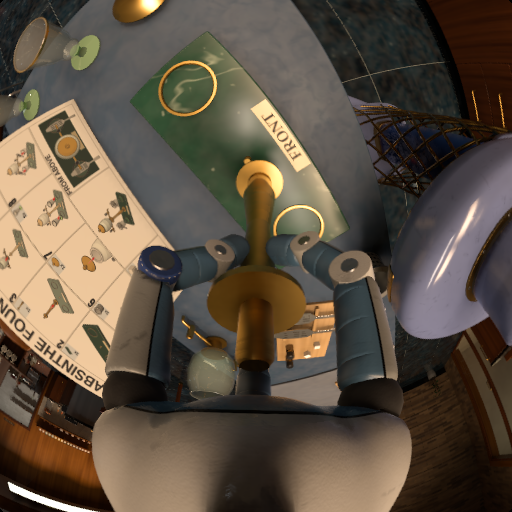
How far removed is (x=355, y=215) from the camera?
0.35 meters

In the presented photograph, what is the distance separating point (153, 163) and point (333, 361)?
2.480ft

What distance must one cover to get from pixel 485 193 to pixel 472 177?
0.02m

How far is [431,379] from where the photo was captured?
10.038 feet

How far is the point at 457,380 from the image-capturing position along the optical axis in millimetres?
2411

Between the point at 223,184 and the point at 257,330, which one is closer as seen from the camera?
the point at 257,330

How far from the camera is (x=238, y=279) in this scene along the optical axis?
91 millimetres

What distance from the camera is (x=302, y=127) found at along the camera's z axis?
0.27m

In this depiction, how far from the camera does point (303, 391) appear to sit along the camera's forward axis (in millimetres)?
825

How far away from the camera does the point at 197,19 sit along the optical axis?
16.5 centimetres

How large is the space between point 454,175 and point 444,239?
0.08 metres

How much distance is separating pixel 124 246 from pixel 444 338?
3791mm

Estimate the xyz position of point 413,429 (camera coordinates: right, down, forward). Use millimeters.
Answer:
(3169, 3491, 2522)

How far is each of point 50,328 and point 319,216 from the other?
17.72 inches

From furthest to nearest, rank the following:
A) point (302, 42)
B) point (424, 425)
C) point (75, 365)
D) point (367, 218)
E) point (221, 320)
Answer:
point (424, 425) > point (367, 218) > point (75, 365) > point (302, 42) > point (221, 320)

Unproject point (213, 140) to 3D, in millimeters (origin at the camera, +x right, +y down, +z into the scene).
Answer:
(-58, -158, 264)

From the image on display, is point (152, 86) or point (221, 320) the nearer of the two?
point (221, 320)

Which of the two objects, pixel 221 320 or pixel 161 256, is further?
pixel 221 320

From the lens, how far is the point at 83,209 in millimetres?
254

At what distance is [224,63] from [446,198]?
31.0 cm

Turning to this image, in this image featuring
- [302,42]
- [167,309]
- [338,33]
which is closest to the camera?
[167,309]

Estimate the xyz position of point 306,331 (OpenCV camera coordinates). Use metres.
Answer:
(0.125, 0.187, 0.507)

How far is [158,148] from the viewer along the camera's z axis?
283 mm
